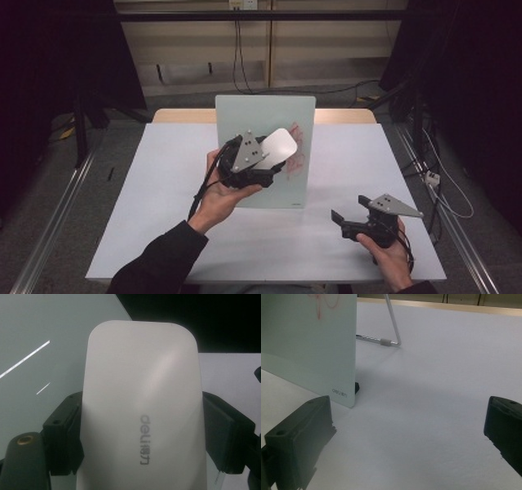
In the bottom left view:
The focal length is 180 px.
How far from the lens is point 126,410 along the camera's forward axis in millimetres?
83

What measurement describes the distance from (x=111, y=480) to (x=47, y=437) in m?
0.035

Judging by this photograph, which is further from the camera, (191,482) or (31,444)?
(191,482)

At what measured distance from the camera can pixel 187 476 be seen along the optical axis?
8.1cm

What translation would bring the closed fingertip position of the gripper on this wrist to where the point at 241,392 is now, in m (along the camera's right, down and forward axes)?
(0.211, -0.007, 0.236)

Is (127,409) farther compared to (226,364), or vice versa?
(226,364)

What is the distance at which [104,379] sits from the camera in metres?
0.086

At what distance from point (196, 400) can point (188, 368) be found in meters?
0.017

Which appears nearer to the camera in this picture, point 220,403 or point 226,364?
point 220,403

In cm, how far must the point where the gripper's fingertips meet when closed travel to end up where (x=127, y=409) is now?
3.1

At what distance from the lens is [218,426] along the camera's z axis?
0.079 meters

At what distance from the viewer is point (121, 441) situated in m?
0.081

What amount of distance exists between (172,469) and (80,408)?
0.167ft

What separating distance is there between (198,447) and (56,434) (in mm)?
64

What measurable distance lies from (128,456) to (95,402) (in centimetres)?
3.0

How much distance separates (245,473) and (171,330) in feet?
0.795

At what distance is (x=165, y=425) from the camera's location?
0.083 meters

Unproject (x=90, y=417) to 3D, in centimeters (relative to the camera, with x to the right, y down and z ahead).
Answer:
(-1.9, 1.2, 8.3)

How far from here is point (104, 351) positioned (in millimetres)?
91

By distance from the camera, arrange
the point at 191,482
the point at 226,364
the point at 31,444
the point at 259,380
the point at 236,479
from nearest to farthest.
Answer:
1. the point at 31,444
2. the point at 191,482
3. the point at 236,479
4. the point at 259,380
5. the point at 226,364

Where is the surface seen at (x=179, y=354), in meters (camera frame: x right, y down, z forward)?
(0.025, -0.020, 0.093)

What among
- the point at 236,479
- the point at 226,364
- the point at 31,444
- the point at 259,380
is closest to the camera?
the point at 31,444

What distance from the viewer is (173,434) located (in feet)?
0.271

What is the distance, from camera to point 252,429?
6.9 cm

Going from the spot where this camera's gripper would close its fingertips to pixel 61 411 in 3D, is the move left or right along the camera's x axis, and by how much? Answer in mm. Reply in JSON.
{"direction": "left", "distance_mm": 35}

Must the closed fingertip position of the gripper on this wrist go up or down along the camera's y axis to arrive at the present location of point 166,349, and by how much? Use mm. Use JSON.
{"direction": "up", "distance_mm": 30}

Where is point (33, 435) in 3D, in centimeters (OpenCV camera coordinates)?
(-3.8, 1.7, 6.7)
